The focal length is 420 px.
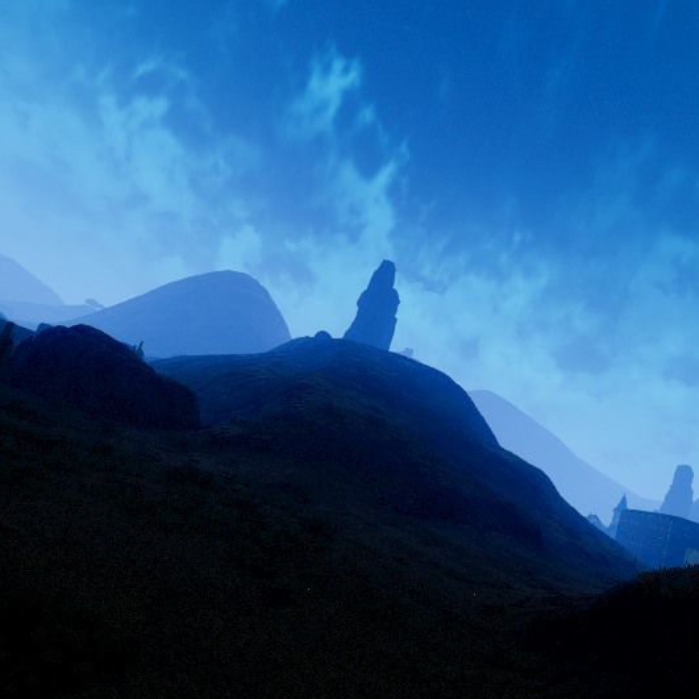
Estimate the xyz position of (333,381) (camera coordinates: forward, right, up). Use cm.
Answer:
(5560, -206, -425)

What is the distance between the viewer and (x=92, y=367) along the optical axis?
25223 mm

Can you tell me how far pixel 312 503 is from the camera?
1810cm

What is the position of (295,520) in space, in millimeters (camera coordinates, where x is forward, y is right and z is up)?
(13371, -1750, -5568)

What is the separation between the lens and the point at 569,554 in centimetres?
3956

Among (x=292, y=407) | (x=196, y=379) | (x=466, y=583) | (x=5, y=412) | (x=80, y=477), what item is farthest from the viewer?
(x=196, y=379)

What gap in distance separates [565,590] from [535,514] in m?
31.7

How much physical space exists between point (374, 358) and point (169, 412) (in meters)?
54.1

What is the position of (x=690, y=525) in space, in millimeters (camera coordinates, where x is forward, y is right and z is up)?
(71479, 60310, -31191)

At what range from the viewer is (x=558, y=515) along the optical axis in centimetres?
5205

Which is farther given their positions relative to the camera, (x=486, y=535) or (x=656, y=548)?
(x=656, y=548)

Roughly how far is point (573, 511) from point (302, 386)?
47.4 m

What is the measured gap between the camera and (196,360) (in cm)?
7440

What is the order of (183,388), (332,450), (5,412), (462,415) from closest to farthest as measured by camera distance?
(5,412) < (183,388) < (332,450) < (462,415)

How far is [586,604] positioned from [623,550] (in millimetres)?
69109

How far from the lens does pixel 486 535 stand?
94.2ft

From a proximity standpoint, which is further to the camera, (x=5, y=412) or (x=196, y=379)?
(x=196, y=379)

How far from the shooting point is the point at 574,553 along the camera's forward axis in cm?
4106

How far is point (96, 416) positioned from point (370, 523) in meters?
16.1

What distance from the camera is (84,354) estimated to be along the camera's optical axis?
83.9 feet

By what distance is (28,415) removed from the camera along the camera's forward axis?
14842 millimetres

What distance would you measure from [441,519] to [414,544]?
484 inches

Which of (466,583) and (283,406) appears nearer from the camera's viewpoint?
(466,583)
